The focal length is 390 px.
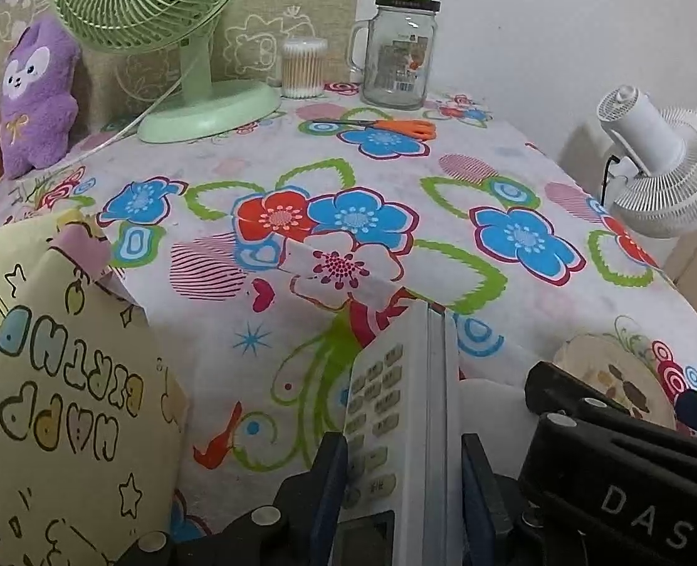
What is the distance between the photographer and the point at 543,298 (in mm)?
202

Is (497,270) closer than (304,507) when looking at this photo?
No

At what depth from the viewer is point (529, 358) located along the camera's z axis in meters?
0.169

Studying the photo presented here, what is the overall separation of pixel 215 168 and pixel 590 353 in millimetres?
301

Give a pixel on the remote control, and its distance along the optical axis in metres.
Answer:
(393,489), 0.088 metres

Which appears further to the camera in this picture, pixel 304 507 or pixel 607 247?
pixel 607 247

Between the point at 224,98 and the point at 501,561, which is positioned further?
the point at 224,98

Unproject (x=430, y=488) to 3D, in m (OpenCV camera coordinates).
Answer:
(0.020, 0.051, 0.085)

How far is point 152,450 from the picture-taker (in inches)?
4.23

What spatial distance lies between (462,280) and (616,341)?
0.098 metres

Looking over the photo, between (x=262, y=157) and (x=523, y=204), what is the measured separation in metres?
0.218

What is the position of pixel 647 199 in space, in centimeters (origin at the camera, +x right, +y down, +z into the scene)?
(50.2, -17.0, 50.7)

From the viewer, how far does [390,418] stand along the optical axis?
4.21 inches

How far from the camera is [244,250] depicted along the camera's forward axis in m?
0.224

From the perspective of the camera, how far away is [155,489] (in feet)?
0.339

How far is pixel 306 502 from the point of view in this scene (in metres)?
0.078

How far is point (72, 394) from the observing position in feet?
0.233

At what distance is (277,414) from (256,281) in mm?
80
